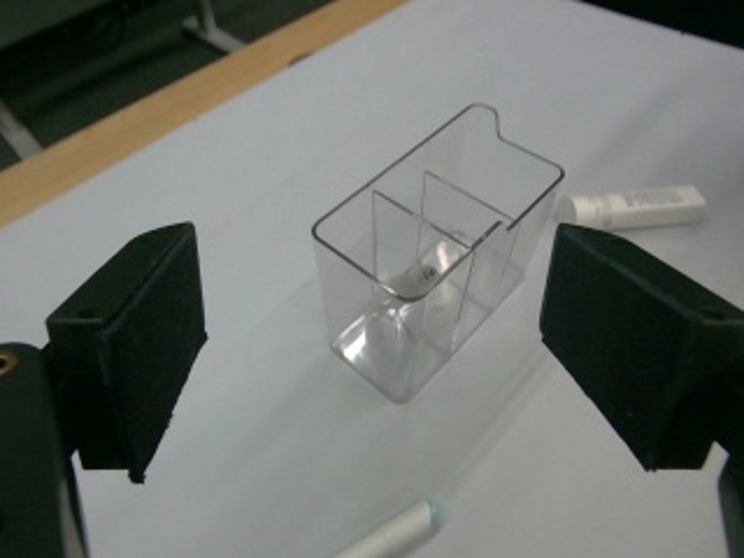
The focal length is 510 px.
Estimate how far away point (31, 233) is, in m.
0.39
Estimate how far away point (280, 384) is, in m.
0.29
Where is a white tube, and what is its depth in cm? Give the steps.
Position in the image: (668, 205)
Edge pixels: (558, 215), (704, 203)
Span in pixels = √((704 - 558)² + (215 - 203)²) = 146 px
Physical span ≈ 9.3 cm
Depth = focal length × physical span / span in pixels = 510 × 9.3 / 146 = 32.5 cm
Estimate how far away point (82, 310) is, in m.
0.07
